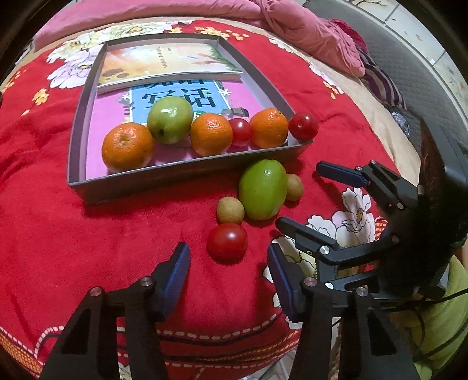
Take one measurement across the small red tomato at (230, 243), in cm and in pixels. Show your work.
True span ≈ 3.0 cm
Edge pixels: (206, 243), (247, 243)
Span in the image = 247 − 206 = 41 px
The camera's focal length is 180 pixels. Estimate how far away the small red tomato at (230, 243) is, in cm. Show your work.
Distance = focal length × true span / span in the image = 180 × 3.0 / 41 = 13.2 cm
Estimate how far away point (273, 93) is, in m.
0.20
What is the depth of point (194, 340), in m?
0.10
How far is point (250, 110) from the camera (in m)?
0.21
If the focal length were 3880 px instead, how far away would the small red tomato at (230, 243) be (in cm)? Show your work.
Distance = focal length × true span / span in the image = 3880 × 3.0 / 41 = 283.9 cm
